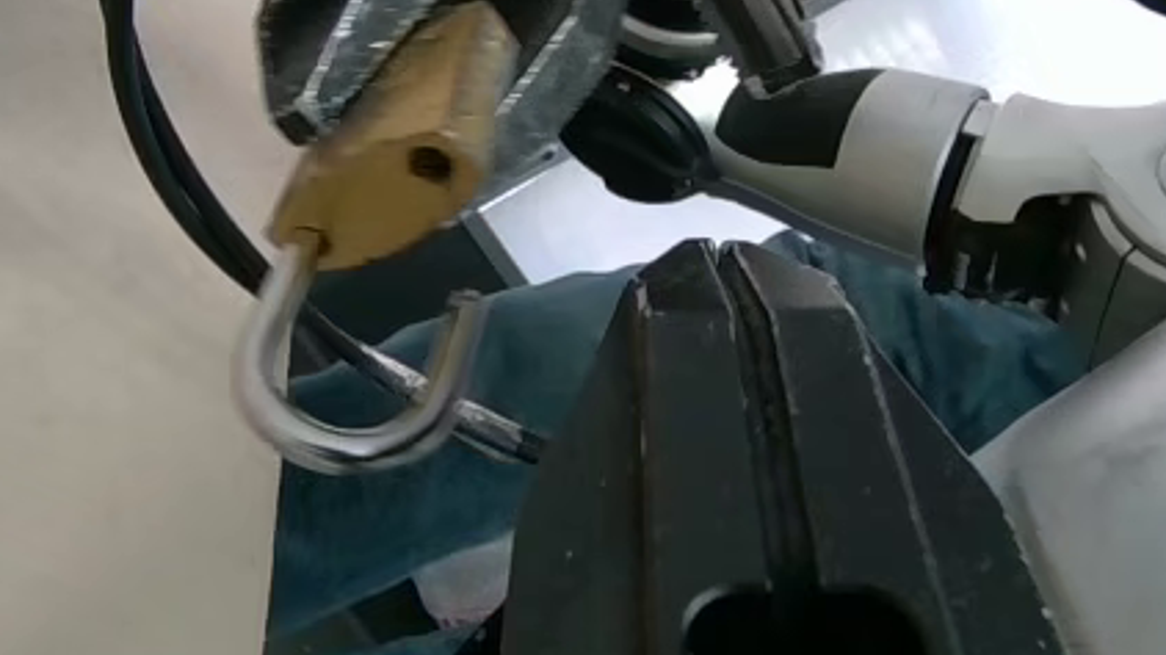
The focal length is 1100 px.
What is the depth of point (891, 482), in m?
0.066
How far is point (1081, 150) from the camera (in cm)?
31.3
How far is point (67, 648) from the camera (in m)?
0.215
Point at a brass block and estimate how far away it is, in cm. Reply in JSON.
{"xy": [402, 142], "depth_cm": 9.8}
